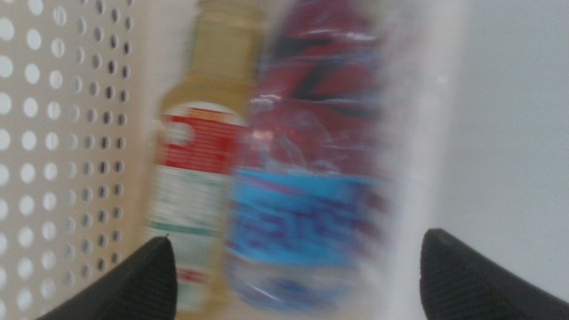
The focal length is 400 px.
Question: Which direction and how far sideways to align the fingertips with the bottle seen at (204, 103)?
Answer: 5.1 cm left

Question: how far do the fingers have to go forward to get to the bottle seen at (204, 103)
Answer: 13.3 cm

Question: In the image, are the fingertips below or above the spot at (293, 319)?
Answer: above

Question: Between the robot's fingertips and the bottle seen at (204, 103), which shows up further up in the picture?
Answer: the bottle seen at (204, 103)

